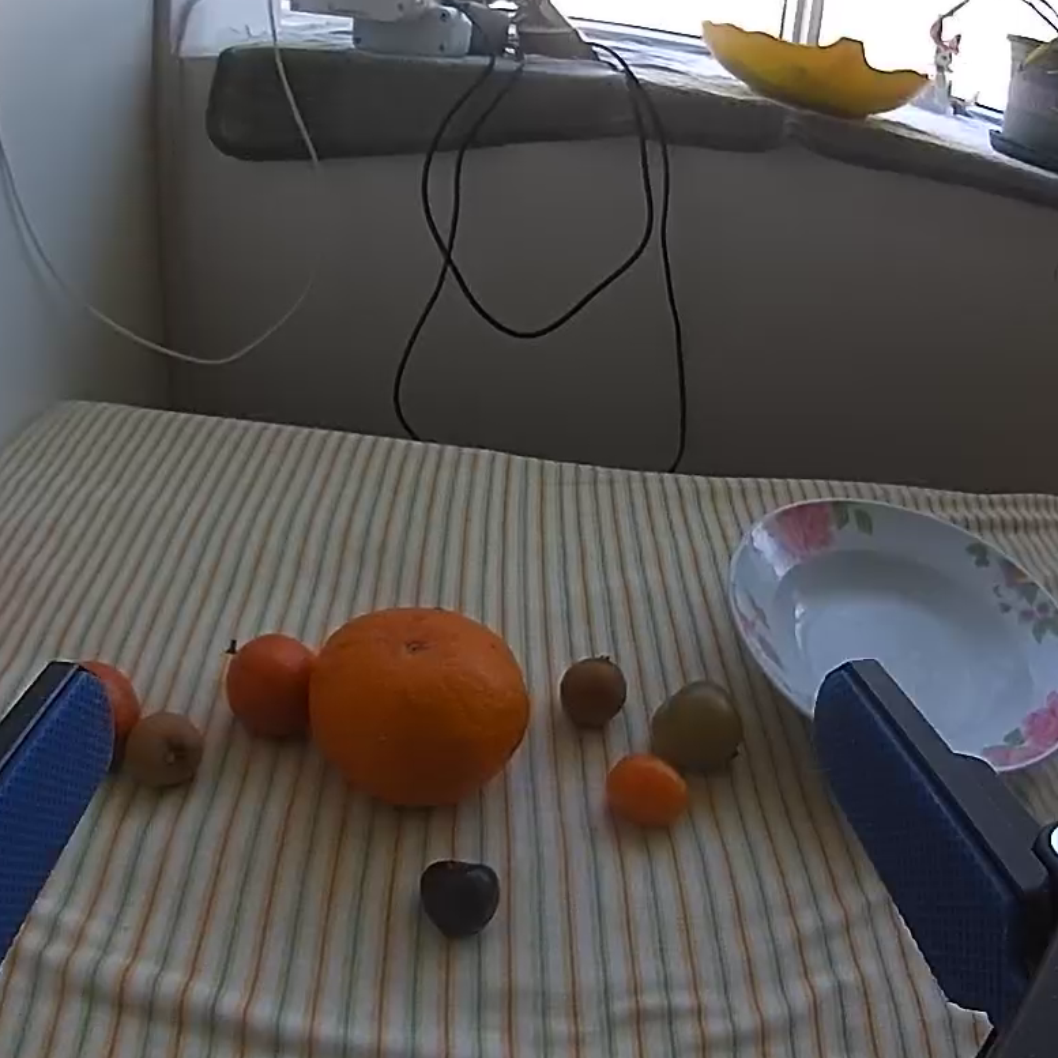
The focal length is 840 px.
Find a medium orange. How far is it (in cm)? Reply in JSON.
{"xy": [417, 696], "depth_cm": 24.8}
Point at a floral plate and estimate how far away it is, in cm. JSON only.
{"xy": [834, 579], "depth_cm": 36.8}
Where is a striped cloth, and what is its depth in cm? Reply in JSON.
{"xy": [697, 1040], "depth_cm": 18.7}
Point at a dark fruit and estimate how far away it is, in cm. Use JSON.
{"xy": [455, 887], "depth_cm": 21.7}
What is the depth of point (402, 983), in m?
0.204
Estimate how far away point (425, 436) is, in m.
0.681
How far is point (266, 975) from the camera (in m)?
0.201
